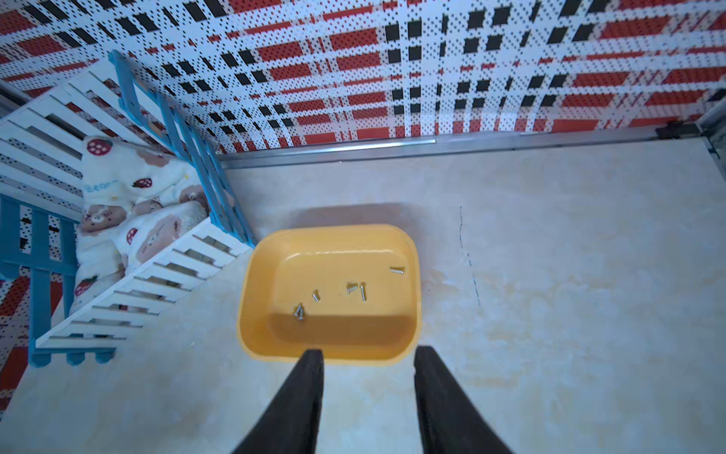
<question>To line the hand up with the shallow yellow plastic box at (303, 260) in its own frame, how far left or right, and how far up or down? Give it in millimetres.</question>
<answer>left 103, down 151</answer>
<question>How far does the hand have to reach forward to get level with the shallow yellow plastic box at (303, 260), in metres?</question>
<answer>0.288</answer>
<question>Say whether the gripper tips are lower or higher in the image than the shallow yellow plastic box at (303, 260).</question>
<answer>lower</answer>
